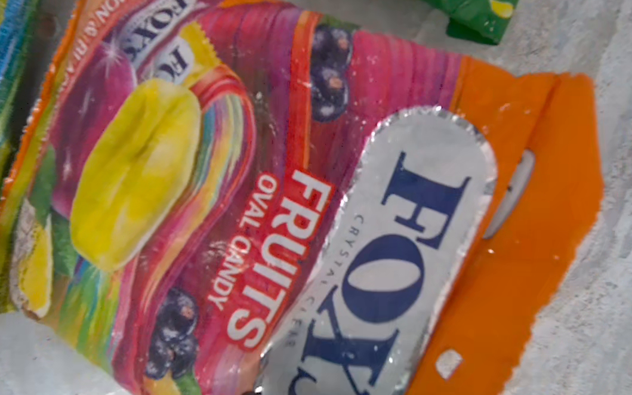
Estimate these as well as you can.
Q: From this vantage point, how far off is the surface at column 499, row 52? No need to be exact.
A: It's roughly 15 cm from the lens.
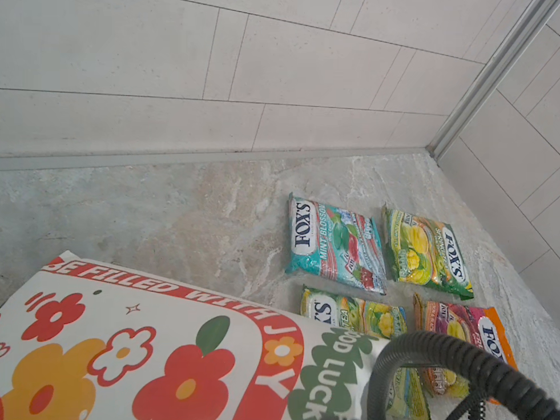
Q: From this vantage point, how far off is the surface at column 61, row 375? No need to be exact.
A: It's roughly 18 cm from the lens.
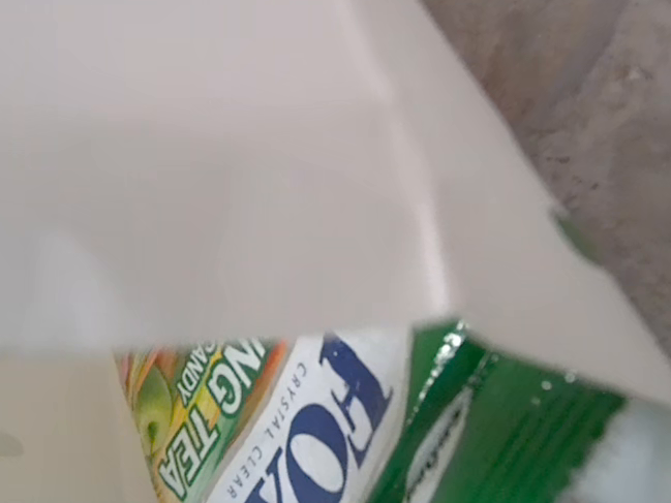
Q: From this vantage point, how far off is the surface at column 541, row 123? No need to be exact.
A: It's roughly 11 cm from the lens.
